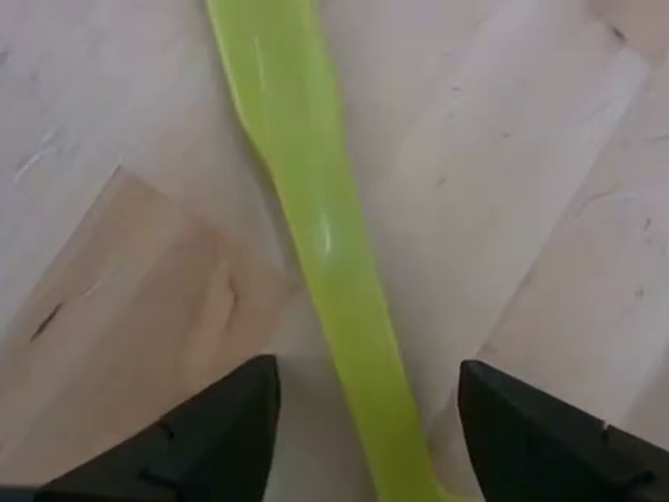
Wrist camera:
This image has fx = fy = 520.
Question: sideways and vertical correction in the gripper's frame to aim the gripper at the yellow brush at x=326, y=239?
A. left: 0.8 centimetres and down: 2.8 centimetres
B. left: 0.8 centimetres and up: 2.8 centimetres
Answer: B

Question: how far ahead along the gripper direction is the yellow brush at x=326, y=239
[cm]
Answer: 0.9 centimetres.

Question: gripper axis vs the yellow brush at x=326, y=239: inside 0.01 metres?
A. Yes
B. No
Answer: B

